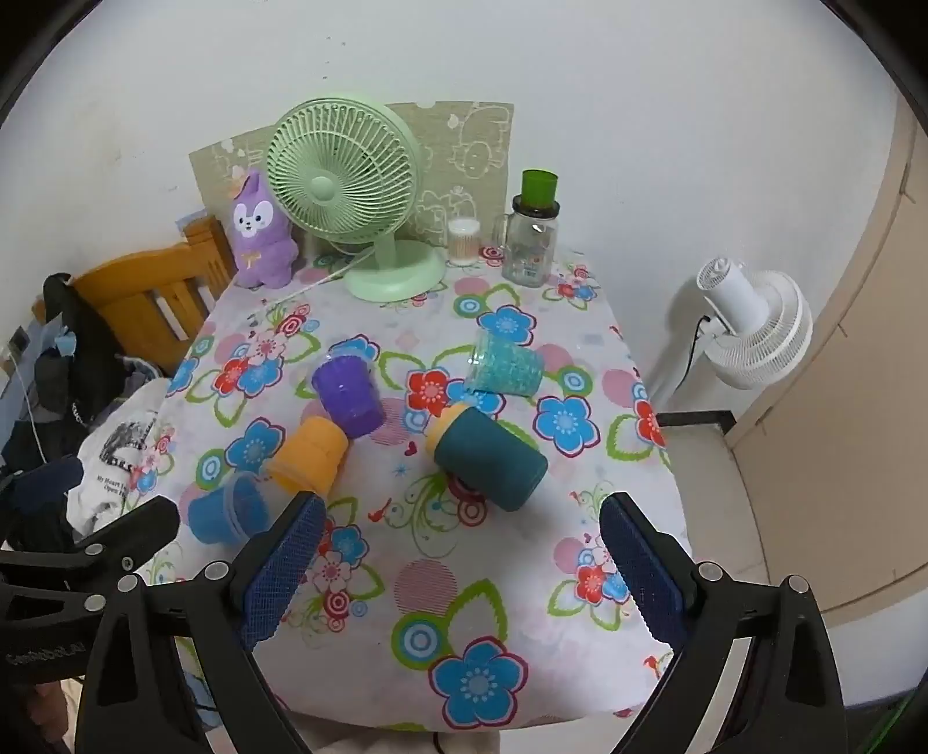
Q1. If a spotlight crossed the photo starting at the left edge, would it light the purple plush toy after or before lighting the centre?
A1. Before.

Q2. Scanning the photo bottom row first and moving up, which gets encountered later, the purple plush toy or the purple cup?
A2. The purple plush toy.

Q3. With pixel x increasing to the right, is the image centre's x minus the white fan at pixel (758, 336)'s x-coordinate negative or positive?
A3. Negative.

Q4. Would a student be correct in claiming the camera is closer to the green desk fan at pixel (343, 160) than to the purple plush toy?
A4. Yes.

Q5. Which direction should the purple plush toy be pushed, away from the camera or toward the camera, so it ends up the same distance from the lens as the green desk fan at pixel (343, 160)?
A5. Toward the camera.

Q6. Which way would a fan aimed from the purple cup at the green cap at pixel (539, 184) push the air, right or left as seen by the camera?
A6. Right.

